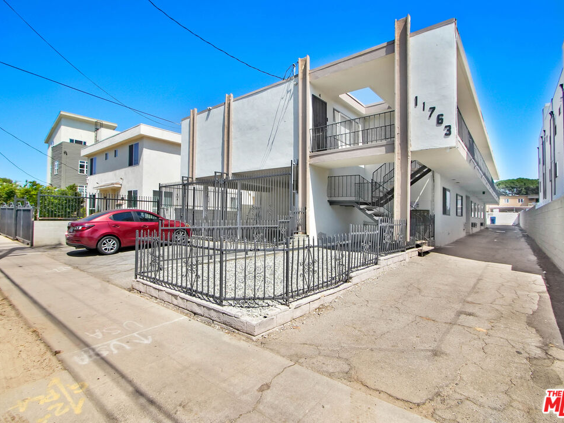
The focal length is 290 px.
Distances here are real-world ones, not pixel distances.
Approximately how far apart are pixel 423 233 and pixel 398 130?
14.7 feet

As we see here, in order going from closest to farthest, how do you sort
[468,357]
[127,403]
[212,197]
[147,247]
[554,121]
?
[127,403] → [468,357] → [147,247] → [212,197] → [554,121]

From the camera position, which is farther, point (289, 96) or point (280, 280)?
point (289, 96)

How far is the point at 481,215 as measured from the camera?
117 ft

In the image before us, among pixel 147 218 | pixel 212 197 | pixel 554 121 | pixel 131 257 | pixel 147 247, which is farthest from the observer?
pixel 554 121

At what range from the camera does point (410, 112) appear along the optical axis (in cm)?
981

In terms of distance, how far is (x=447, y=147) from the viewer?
30.2 ft

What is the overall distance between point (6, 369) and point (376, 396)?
3.80 metres

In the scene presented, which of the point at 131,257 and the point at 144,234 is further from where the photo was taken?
the point at 131,257

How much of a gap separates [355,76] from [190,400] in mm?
12204

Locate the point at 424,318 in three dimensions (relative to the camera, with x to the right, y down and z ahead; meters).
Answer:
(2.26, 1.70, 4.66)

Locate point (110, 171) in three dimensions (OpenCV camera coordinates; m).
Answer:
(-13.12, -3.07, 21.53)

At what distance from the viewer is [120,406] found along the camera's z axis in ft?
7.98

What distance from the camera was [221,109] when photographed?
15.1 metres

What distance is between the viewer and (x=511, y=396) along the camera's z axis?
271 centimetres

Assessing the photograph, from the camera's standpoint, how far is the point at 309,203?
1197cm

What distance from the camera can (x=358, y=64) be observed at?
1084 centimetres

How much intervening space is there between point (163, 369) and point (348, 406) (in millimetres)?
1881

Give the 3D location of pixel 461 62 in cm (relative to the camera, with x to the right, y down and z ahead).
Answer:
(613, -510, 1004)

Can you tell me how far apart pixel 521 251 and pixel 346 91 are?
417 inches

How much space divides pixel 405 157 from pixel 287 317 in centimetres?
774

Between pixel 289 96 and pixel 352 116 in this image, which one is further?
pixel 352 116

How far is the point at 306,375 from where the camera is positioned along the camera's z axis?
2968 mm
